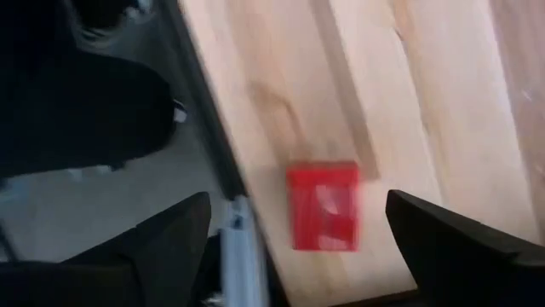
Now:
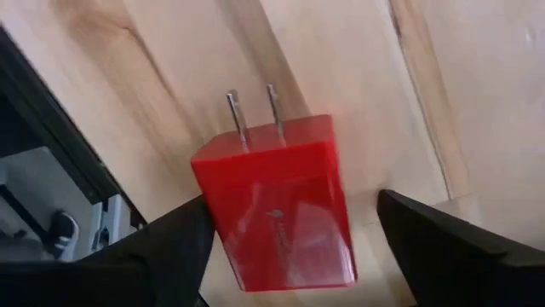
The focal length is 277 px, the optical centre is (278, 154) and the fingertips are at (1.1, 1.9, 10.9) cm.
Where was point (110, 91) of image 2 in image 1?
[264, 137]
